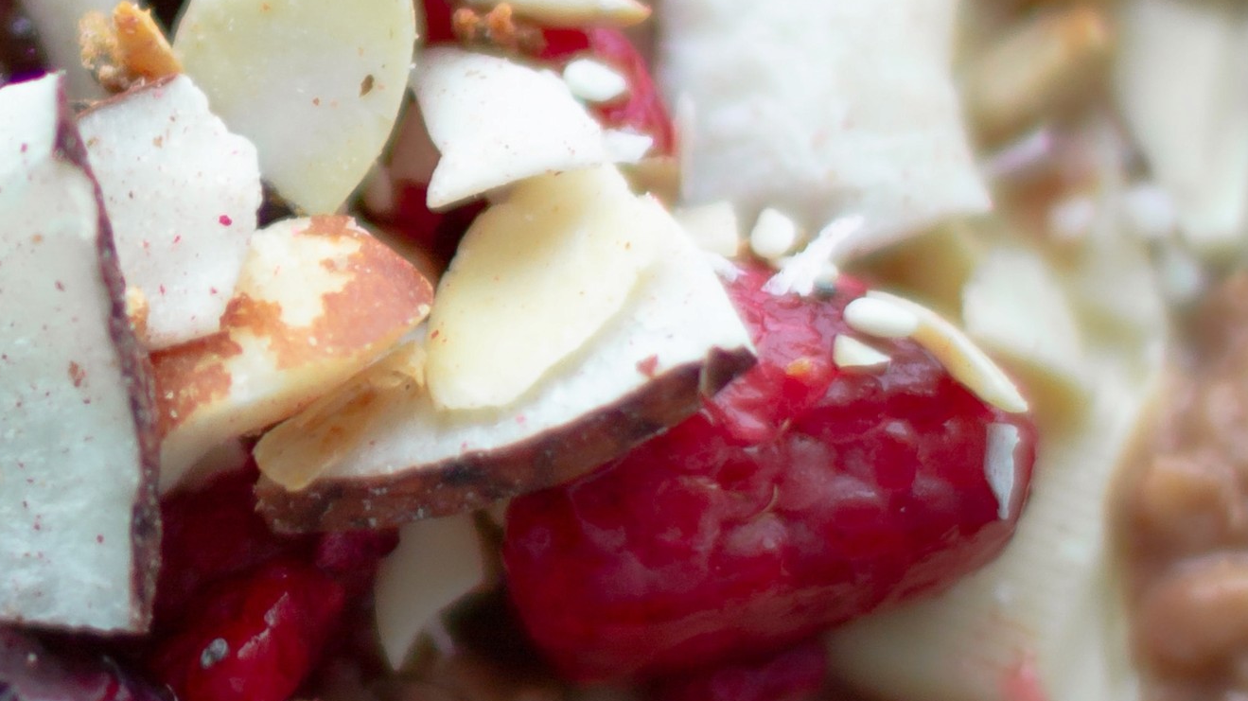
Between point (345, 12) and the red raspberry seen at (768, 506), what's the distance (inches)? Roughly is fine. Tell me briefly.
Just about 1 in.
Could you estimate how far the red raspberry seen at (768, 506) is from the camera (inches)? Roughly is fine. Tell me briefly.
Depth: 7 in.
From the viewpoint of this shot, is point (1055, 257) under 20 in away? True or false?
true
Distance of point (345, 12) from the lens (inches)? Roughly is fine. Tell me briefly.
Maybe 7 in.
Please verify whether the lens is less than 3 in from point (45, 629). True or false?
false
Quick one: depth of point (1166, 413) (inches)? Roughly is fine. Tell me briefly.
Depth: 7 in.
